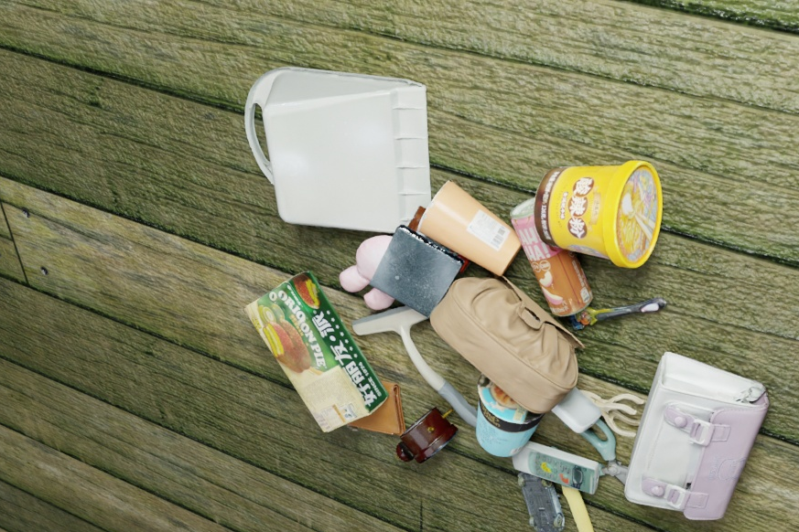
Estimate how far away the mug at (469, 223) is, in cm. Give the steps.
Opposite edges: (429, 203), (513, 258)
Real size: about 12.8 cm
Apparent size = sqrt((513 - 429)^2 + (258 - 203)^2) = 100 px
Focal length: about 840 px
Distance from the camera = focal length * real size / apparent size = 840 * 12.8 / 100 = 107.5 cm
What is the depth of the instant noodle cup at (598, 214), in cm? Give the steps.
Opposite edges: (533, 212), (662, 212)
Real size: about 14.8 cm
Apparent size = 662 - 533 = 129 px
Distance from the camera = focal length * real size / apparent size = 840 * 14.8 / 129 = 96.4 cm
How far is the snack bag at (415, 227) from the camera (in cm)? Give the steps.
Opposite edges: (414, 215), (463, 272)
Real size: about 10.0 cm
Apparent size = sqrt((463 - 414)^2 + (272 - 215)^2) = 75 px
Distance from the camera = focal length * real size / apparent size = 840 * 10.0 / 75 = 112.0 cm
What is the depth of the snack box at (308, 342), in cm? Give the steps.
Opposite edges: (274, 287), (359, 419)
Real size: about 24.5 cm
Apparent size = sqrt((359 - 274)^2 + (419 - 287)^2) = 157 px
Distance from the camera = focal length * real size / apparent size = 840 * 24.5 / 157 = 131.1 cm
